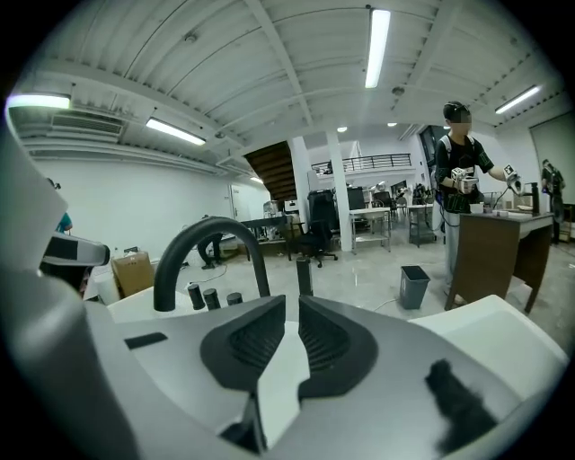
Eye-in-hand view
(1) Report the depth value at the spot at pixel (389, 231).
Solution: 2.16 metres
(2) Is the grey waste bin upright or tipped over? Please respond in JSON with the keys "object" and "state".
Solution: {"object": "grey waste bin", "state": "upright"}
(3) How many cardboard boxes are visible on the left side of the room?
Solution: There is one cardboard box visible on the left side of the room.
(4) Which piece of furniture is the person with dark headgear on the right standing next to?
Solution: The person is standing next to a brown desk.
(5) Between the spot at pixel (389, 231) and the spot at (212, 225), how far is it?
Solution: 2.76 metres
